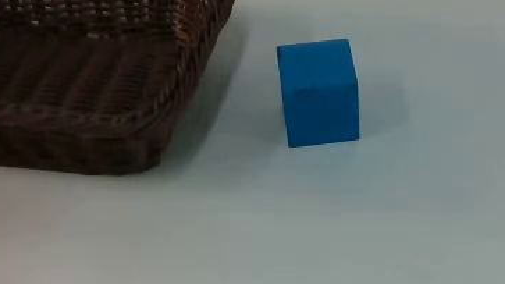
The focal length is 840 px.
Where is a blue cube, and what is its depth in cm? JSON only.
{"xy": [317, 74], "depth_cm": 55.4}
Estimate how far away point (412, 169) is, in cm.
56.2
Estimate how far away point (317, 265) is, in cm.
51.1
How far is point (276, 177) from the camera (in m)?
0.563
